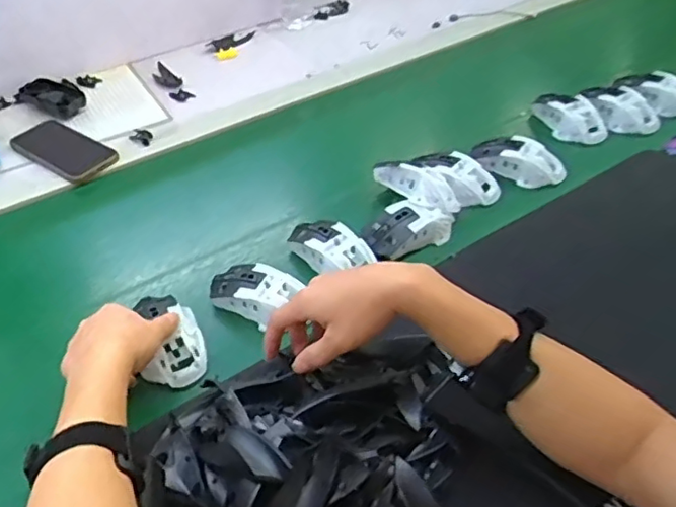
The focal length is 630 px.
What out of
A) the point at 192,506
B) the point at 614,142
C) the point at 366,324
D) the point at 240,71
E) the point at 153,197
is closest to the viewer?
the point at 192,506

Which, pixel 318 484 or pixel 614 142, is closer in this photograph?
pixel 318 484

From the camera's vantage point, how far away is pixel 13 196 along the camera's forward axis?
791 millimetres

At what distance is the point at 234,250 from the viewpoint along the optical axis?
0.725 m

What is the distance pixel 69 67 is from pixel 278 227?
573mm

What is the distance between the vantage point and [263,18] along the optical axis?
115.3 cm

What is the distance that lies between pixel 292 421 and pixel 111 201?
42.6 centimetres

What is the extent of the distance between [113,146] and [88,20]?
349mm

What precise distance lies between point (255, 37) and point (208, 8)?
0.334ft

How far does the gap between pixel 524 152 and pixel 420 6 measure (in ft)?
2.050

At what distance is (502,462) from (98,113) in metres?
0.737

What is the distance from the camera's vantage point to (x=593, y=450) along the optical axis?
18.90 inches

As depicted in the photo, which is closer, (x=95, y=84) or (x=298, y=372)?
(x=298, y=372)

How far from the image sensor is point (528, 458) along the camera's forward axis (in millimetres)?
513

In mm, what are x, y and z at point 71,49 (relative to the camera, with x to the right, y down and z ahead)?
(-461, -354, 1057)

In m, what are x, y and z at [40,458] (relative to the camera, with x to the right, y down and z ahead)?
(-0.183, 0.126, 0.373)

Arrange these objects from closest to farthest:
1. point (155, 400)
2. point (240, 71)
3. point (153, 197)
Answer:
point (155, 400)
point (153, 197)
point (240, 71)

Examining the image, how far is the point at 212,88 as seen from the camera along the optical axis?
0.983m

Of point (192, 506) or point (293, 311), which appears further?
point (293, 311)

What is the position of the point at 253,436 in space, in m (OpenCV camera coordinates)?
(-0.064, 0.138, 0.470)

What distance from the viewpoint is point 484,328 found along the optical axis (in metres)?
0.498

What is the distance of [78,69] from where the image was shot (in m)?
1.068

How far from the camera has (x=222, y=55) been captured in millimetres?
1072
